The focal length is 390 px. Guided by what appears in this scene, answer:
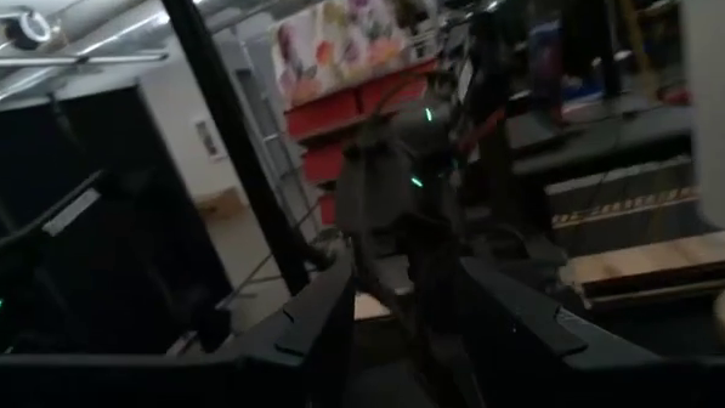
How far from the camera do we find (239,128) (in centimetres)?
59.8

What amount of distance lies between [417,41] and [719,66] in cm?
217.8

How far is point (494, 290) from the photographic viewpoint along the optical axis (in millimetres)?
82

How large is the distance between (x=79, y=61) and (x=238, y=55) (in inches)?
95.37

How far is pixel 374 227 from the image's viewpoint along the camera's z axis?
26.0cm

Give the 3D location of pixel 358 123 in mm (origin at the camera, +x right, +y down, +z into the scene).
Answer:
(-23, -530, 2593)

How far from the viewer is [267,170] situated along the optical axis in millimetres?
628

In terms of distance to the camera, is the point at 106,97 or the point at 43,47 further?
the point at 43,47

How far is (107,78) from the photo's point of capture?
435.0 cm

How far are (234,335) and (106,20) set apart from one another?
438.7 centimetres

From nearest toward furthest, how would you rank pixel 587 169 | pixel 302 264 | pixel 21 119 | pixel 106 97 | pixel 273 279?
pixel 302 264, pixel 587 169, pixel 21 119, pixel 106 97, pixel 273 279

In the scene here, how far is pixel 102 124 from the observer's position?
2.40 m

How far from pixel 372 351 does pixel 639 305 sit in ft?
1.68

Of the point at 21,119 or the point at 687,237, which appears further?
the point at 21,119

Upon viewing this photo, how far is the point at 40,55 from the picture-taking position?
3.87 metres

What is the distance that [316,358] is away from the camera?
61mm

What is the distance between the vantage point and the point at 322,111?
2.58m

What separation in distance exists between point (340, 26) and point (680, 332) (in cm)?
219.8

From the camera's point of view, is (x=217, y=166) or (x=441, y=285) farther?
(x=217, y=166)

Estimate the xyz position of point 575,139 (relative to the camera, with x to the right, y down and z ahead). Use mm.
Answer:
(496, -152, 913)

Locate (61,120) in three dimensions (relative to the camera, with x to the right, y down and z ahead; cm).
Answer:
(-168.0, -46.4, 218.0)

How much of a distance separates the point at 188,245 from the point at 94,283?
26.72 inches

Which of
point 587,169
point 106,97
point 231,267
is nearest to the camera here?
point 587,169
